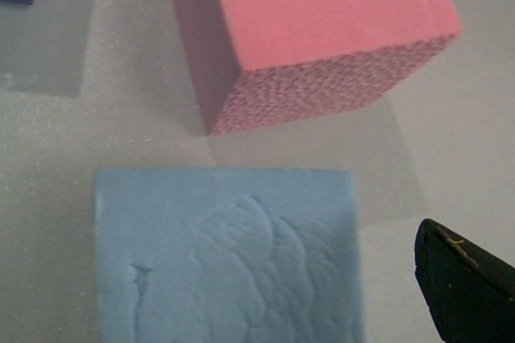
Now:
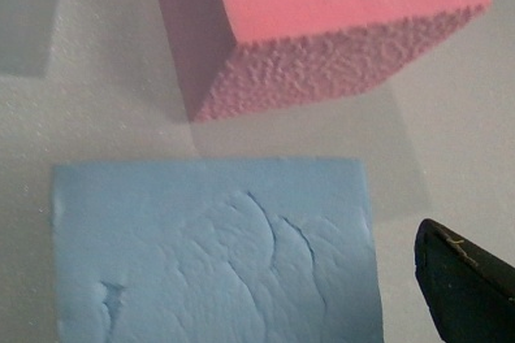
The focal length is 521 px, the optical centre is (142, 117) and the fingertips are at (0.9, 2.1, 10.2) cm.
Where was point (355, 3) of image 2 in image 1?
[343, 34]
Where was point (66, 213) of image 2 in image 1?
[106, 208]
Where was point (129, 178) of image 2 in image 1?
[152, 182]
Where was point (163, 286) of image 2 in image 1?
[182, 270]
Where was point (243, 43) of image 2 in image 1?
[248, 71]
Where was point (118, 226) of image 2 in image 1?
[146, 221]
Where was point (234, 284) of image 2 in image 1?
[240, 270]
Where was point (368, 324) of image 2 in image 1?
[352, 308]
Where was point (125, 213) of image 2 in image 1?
[151, 210]
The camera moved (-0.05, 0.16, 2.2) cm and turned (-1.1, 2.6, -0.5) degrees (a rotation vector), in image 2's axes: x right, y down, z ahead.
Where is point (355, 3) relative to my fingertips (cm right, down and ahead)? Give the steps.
In image 1: (343, 34)
Lens distortion: small
Corrected for the turn = (343, 34) rotated by (1.1, -2.6, 0.5) degrees = (318, 27)
Shift in x = 318 − 355 = -37 px
Pixels from centre = 318 − 142 = 176 px
Depth = (focal length × move right − pixels from centre × move ahead) ÷ shift = (521 × (-0.05) − 176 × 2.2) ÷ (-37) = (-26.05 − 387.2) ÷ (-37) = -413.25 ÷ (-37) = 11.2 cm
Right of the camera = (x − centre x) × depth ÷ focal length = (355 − 142) × 11.2 ÷ 521 = 4.6 cm
Down from the camera = (y − centre y) × depth ÷ focal length = (3 − 117) × 11.2 ÷ 521 = -2.5 cm
Offset = (right, down, depth) − fingertips = (4.6, -2.5, 11.2) − (0.9, 2.1, 10.2) = (3.7, -4.6, 1.0) cm
Is that point where the fingertips would close? no
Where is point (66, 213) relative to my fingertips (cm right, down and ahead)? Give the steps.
In image 1: (106, 208)
Lens distortion: small, but there's too little parallax to triangulate reliably
Depth by eye ≈ 9.1 cm
Right of the camera = (x − centre x) × depth ÷ focal length = (66 − 142) × 9.1 ÷ 521 = -1.3 cm
Down from the camera = (y − centre y) × depth ÷ focal length = (213 − 117) × 9.1 ÷ 521 = 1.7 cm
Offset = (right, down, depth) − fingertips = (-1.3, 1.7, 9.1) − (0.9, 2.1, 10.2) = (-2.2, -0.4, -1.1) cm
Is that point where the fingertips would close? maybe
